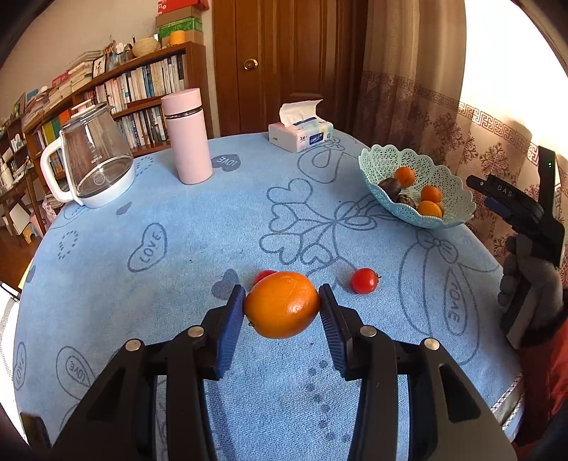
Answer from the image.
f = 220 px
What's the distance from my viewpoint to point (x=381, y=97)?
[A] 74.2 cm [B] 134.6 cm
A
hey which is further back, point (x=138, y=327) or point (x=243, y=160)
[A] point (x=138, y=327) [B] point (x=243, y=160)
B
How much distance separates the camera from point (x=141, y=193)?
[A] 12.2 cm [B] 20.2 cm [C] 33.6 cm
C
